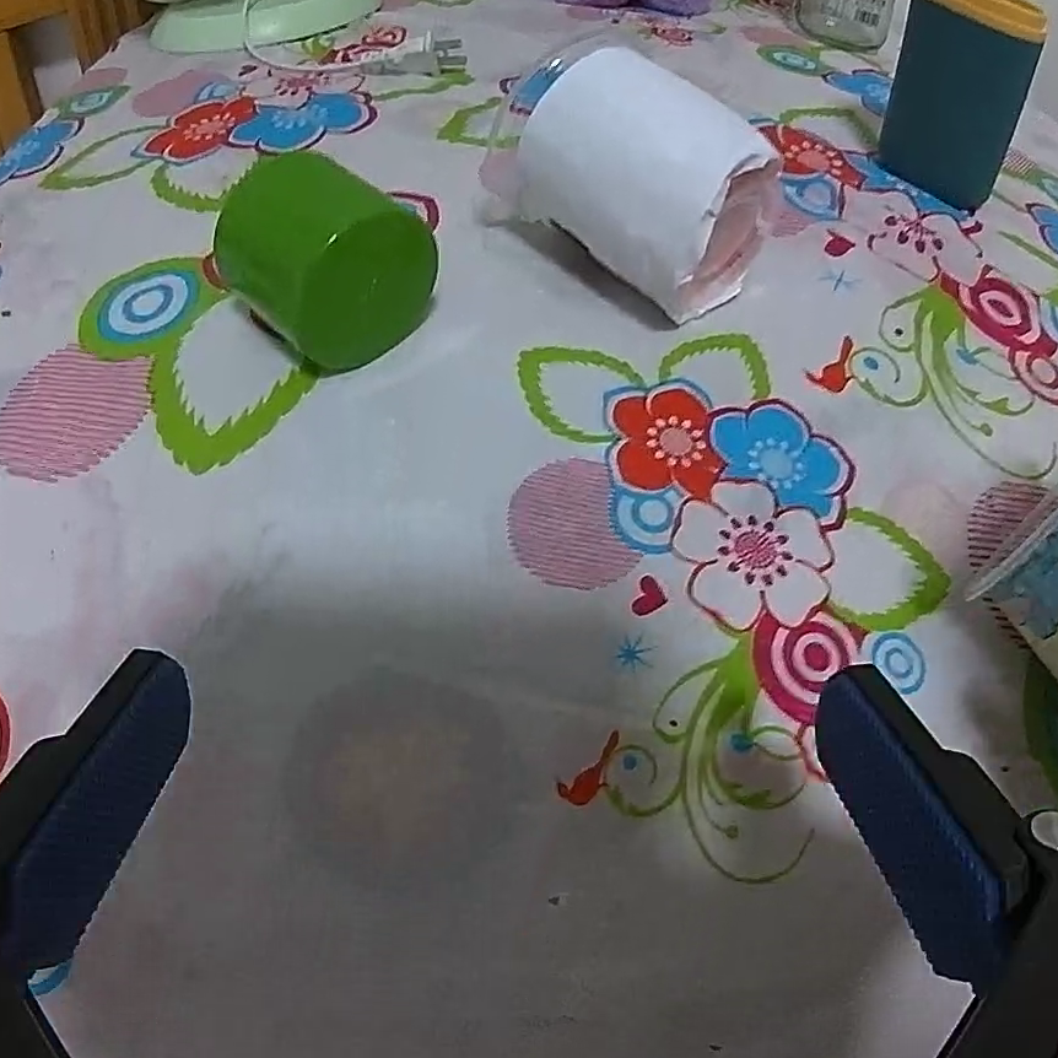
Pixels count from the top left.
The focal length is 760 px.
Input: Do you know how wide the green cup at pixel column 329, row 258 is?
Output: Just about 4.8 cm.
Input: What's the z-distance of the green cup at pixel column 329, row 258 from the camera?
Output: Depth: 18.6 cm.
